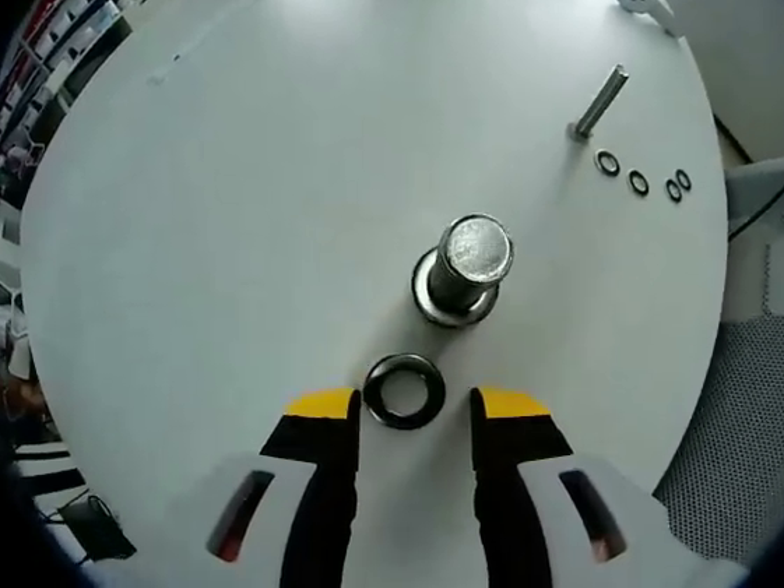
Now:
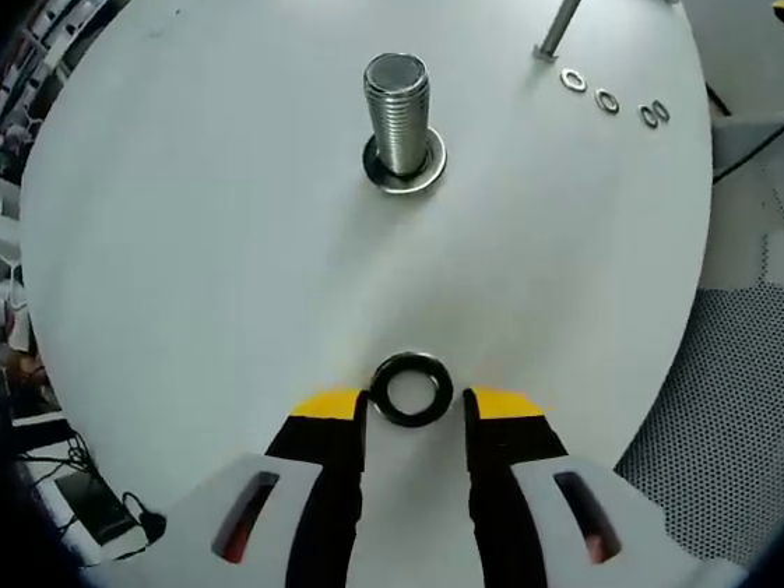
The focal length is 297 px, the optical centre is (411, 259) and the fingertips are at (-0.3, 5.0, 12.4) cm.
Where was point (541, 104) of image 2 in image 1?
[578, 195]
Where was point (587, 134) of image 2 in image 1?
[620, 216]
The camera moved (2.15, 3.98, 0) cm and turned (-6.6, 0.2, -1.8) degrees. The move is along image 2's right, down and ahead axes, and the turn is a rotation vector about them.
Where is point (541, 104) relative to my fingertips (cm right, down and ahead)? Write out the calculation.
Match in image 1: (578, 195)
Lens distortion: too large to triangulate
Depth by eye ~ 14.4 cm
Right of the camera ~ 7.6 cm
Down from the camera ~ -9.1 cm
From the fingertips = (right, down, depth) - fingertips = (7.6, -9.1, 14.4) - (-0.3, 5.0, 12.4) = (7.9, -14.1, 2.0) cm
Between the fingers? no
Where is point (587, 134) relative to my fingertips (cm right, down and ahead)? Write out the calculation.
Match in image 1: (620, 216)
Lens distortion: too large to triangulate
Depth by eye ~ 14.2 cm
Right of the camera ~ 10.4 cm
Down from the camera ~ -7.4 cm
From the fingertips = (right, down, depth) - fingertips = (10.4, -7.4, 14.2) - (-0.3, 5.0, 12.4) = (10.7, -12.4, 1.8) cm
Between the fingers? no
